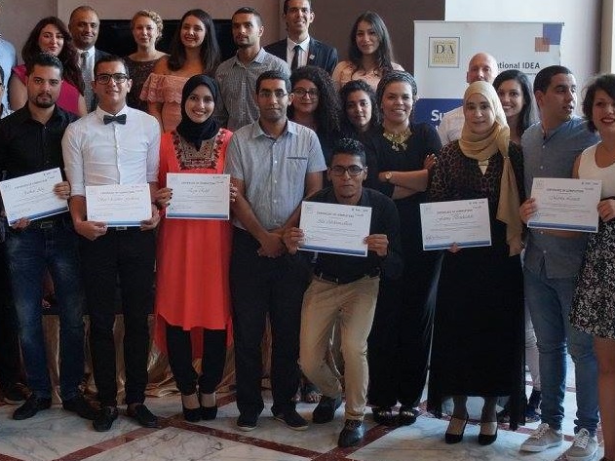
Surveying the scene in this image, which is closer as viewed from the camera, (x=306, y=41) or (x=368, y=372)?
(x=368, y=372)

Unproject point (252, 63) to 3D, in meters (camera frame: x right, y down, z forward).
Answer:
(-0.28, -0.86, 4.81)

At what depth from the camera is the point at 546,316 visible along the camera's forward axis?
155 inches

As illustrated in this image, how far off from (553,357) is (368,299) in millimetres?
792

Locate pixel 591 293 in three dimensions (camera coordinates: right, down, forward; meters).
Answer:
(1.05, 0.24, 3.59)

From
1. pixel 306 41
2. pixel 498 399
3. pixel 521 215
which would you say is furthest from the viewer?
pixel 306 41

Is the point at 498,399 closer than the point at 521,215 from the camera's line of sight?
No

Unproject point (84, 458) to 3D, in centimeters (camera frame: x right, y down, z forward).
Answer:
(-93, 95, 382)

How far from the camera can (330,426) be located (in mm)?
4322

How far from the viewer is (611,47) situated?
7450mm

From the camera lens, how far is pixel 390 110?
4.18 m

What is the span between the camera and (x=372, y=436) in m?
4.21

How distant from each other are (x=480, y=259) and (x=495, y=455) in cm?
82

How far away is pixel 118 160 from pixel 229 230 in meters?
0.59

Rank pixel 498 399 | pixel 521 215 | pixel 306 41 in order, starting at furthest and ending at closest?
1. pixel 306 41
2. pixel 498 399
3. pixel 521 215

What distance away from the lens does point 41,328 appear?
14.1ft

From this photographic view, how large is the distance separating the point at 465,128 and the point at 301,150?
70 centimetres

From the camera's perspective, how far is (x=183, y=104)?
4.09m

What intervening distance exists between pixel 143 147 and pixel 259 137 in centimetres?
52

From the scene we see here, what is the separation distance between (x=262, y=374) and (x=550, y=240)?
167 centimetres

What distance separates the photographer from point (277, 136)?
4.10m

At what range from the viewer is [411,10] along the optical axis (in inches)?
264

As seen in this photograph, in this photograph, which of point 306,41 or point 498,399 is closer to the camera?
point 498,399
